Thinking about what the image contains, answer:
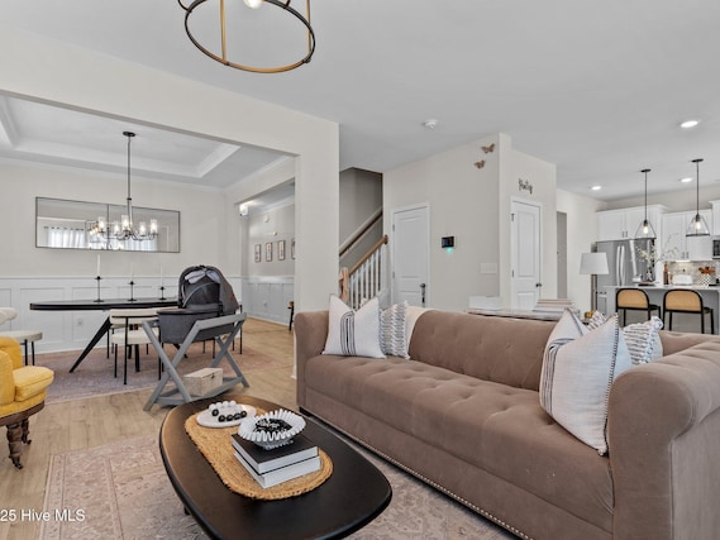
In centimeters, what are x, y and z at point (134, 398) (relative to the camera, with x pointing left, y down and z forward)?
(196, 113, 362)

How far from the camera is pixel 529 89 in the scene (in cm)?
371

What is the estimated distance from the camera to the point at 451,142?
16.9 feet

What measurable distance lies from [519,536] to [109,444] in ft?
8.10

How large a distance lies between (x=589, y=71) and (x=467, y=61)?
1.08 meters

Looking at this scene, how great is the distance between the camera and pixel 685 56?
10.1 feet

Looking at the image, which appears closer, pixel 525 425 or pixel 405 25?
pixel 525 425

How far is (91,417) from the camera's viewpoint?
314 centimetres

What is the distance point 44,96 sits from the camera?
3.01 meters

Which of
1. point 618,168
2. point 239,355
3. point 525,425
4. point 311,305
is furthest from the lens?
point 618,168

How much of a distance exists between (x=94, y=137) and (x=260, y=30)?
3.54 meters

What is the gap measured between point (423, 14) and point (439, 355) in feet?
7.52

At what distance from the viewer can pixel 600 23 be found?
2.72 m

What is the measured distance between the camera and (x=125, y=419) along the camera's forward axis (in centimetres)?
312

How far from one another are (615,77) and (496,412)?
10.8ft

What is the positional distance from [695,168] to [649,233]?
1555 millimetres

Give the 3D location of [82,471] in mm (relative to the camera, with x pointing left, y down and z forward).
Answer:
(1523, 1109, 2293)

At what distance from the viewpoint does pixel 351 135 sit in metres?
4.96

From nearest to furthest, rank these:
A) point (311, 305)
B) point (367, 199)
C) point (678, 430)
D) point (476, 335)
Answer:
point (678, 430) < point (476, 335) < point (311, 305) < point (367, 199)

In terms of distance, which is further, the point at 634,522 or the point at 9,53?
the point at 9,53

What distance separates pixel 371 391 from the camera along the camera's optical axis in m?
2.35

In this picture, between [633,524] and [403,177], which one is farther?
[403,177]

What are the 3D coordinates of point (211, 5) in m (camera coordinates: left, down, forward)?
(0.93, -1.66, 2.59)
